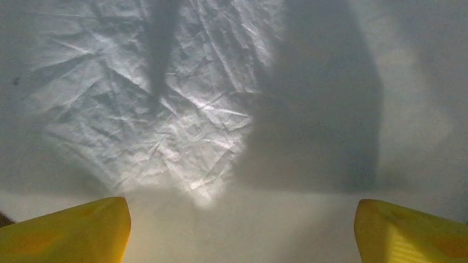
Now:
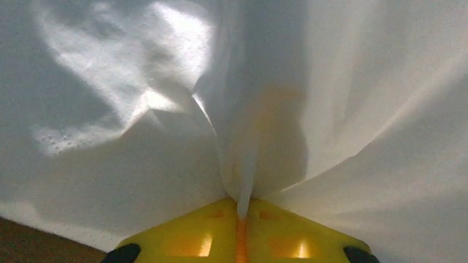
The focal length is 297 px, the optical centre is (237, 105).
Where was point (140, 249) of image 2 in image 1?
on the gripper
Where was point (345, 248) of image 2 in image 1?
on the gripper
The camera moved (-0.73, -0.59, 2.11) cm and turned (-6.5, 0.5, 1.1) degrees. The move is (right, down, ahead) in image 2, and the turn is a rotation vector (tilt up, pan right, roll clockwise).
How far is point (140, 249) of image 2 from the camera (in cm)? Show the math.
Same point in image 1: it moves with the camera, so can't triangulate
Estimated depth ≈ 6.2 cm
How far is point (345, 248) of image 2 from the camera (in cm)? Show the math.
Same point in image 1: it moves with the camera, so can't triangulate
Estimated depth ≈ 6.2 cm
